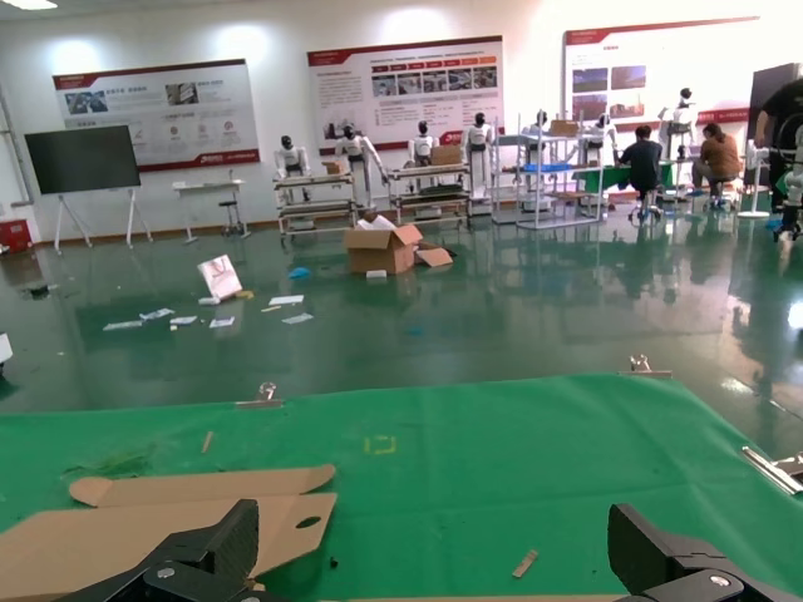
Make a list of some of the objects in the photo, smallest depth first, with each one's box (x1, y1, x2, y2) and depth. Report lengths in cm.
open cardboard box: [0, 465, 336, 602]; 44.2 cm
white humanoid robot: [657, 88, 698, 161]; 610.9 cm
white humanoid robot: [586, 113, 617, 166]; 620.6 cm
black display screen: [25, 125, 141, 194]; 632.2 cm
red box: [0, 219, 31, 253]; 632.7 cm
white humanoid robot: [462, 113, 494, 216]; 639.3 cm
white humanoid robot: [335, 125, 388, 208]; 646.3 cm
white humanoid robot: [275, 135, 315, 231]; 647.7 cm
white humanoid robot: [408, 120, 442, 219]; 648.4 cm
white standing desk: [173, 179, 251, 245]; 652.5 cm

